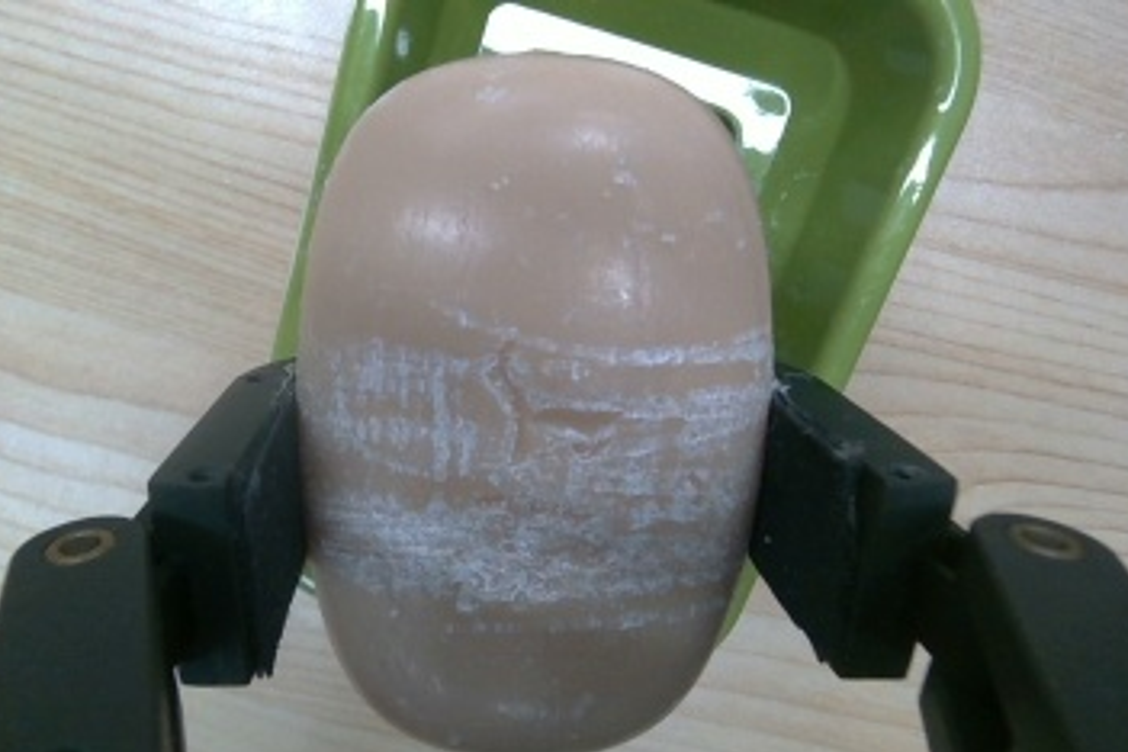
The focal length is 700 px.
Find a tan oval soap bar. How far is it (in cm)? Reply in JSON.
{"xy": [535, 355], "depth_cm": 6.7}
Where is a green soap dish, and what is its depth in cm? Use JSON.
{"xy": [840, 78], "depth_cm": 12.7}
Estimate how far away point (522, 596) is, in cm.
7.5
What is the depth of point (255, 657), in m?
0.071
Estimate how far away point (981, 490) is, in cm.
15.4
